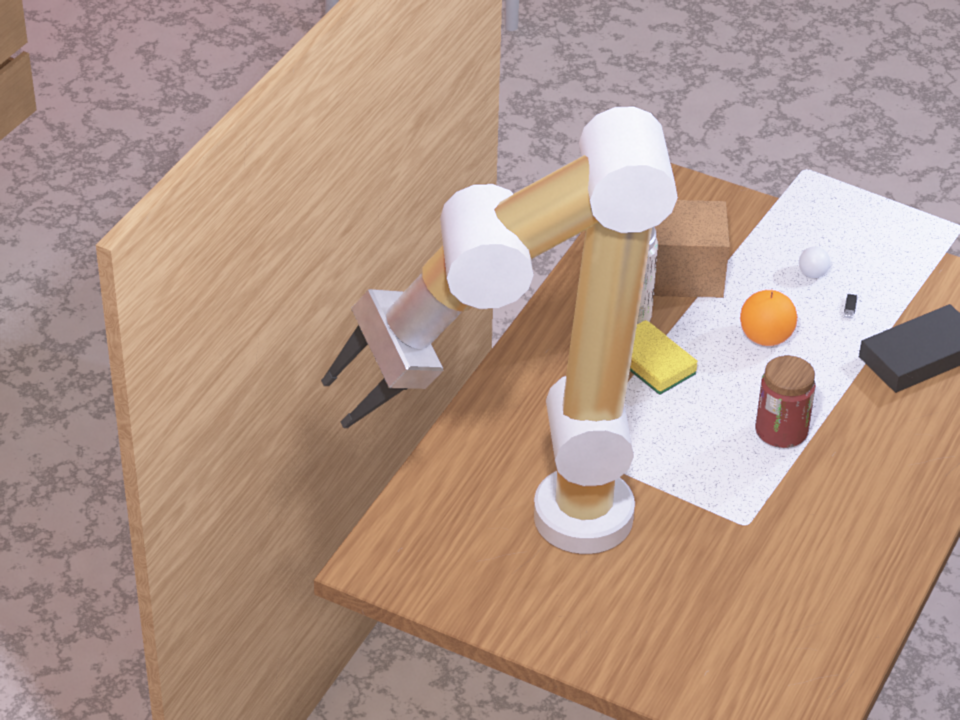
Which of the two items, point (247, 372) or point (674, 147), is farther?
point (674, 147)

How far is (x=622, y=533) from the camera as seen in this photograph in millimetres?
2863

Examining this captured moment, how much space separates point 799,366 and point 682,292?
0.958 feet

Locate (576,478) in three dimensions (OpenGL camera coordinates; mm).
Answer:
(112, -138, -2783)

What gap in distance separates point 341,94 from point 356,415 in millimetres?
505

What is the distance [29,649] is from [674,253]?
1273 mm

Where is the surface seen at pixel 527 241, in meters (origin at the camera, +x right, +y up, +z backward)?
(0.050, 0.126, -2.537)

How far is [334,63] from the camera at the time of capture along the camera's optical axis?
2.966 meters

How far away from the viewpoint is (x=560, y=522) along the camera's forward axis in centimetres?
285.1

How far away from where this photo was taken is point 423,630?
2.785m

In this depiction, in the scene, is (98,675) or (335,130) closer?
(335,130)

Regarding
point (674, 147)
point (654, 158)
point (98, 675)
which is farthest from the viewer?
point (674, 147)

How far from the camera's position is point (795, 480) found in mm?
2959

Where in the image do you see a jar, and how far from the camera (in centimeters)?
[785, 401], 293.7 centimeters

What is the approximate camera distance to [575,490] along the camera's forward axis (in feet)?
9.267

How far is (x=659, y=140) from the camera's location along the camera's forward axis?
2528mm

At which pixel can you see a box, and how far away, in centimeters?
(915,349), 309.2 centimeters

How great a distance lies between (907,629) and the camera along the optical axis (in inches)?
109.67

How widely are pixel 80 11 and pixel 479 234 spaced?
2692mm
